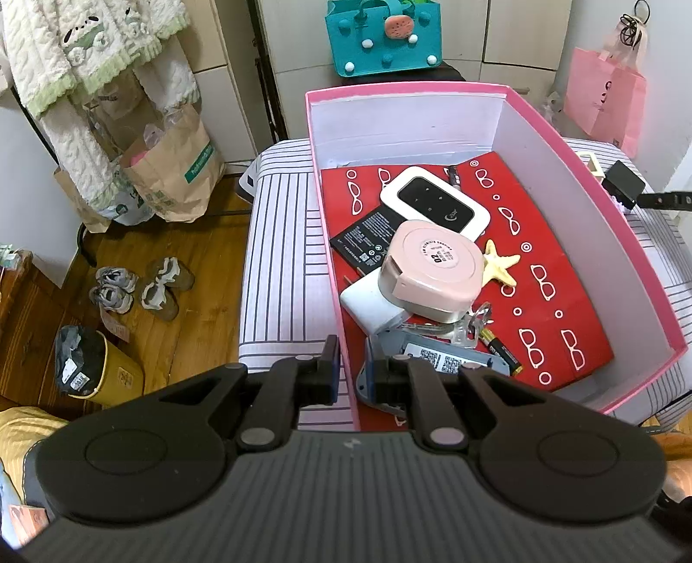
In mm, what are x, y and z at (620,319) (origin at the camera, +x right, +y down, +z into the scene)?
(201, 39, 174)

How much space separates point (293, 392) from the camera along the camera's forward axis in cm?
7.7

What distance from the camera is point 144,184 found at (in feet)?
2.786

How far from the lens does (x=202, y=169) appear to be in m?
0.997

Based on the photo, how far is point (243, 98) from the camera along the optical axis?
1.058 meters

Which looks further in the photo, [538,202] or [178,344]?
[178,344]

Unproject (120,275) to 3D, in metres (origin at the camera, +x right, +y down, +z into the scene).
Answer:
(-0.915, 0.032, 1.054)

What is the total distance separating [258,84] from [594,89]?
1.232 m

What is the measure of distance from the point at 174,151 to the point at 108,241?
0.768 metres

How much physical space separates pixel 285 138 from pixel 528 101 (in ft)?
3.212

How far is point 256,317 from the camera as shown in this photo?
262 mm

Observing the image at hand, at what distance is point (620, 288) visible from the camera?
0.172 meters

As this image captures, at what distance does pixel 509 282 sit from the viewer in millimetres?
235

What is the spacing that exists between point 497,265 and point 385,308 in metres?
0.101

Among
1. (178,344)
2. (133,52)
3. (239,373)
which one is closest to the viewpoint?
(239,373)

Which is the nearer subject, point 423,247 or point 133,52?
point 423,247

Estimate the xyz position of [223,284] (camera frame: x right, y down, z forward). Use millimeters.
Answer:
(-443, 60, 1082)

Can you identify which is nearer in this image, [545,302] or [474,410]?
[474,410]

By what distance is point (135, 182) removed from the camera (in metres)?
0.847

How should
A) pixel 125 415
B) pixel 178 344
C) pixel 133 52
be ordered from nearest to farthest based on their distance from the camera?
pixel 125 415, pixel 133 52, pixel 178 344

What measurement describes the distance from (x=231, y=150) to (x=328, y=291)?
3.920ft

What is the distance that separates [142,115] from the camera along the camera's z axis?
950 millimetres

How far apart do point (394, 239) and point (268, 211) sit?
0.505ft
